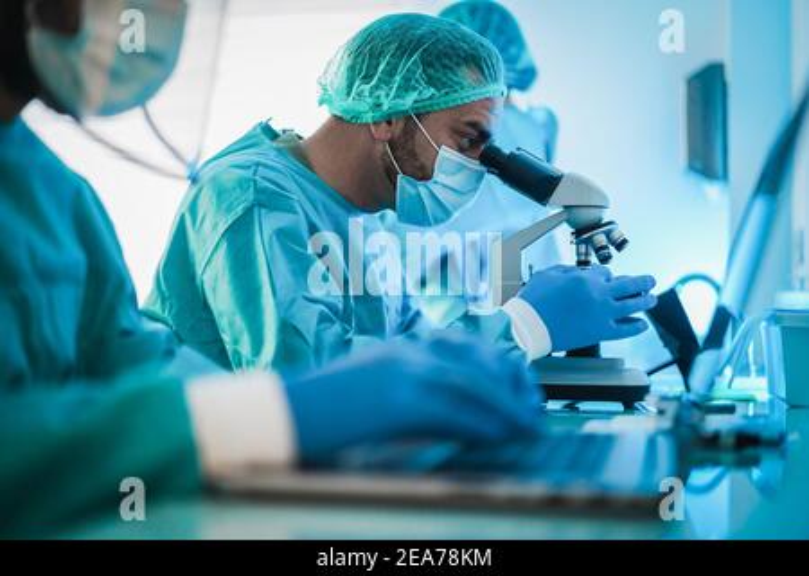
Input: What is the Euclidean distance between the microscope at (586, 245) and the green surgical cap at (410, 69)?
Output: 33 centimetres
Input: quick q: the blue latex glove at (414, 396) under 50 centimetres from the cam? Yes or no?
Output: no
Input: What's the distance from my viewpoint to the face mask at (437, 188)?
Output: 198 centimetres
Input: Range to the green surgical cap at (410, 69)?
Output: 187 centimetres
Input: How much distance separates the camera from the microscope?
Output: 190 centimetres
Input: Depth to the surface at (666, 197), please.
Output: 206 centimetres
